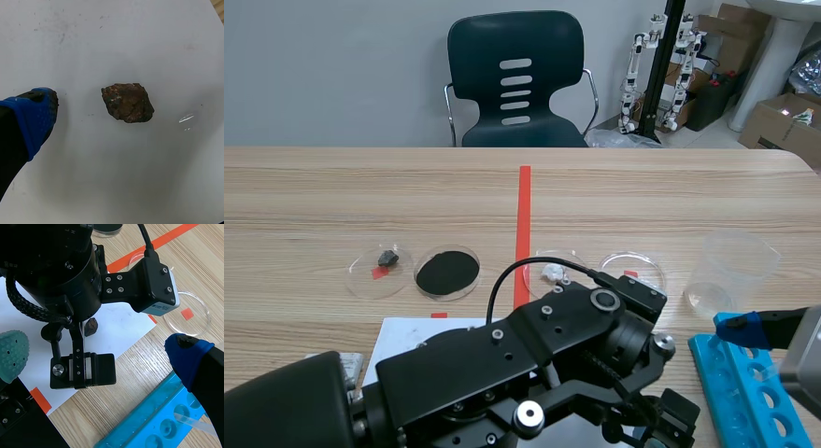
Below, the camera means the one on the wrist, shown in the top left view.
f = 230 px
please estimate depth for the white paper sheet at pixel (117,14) ~10.7 centimetres.
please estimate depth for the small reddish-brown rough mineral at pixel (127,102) ~10.5 centimetres.
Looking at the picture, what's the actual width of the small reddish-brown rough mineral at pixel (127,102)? ~2.2 centimetres.
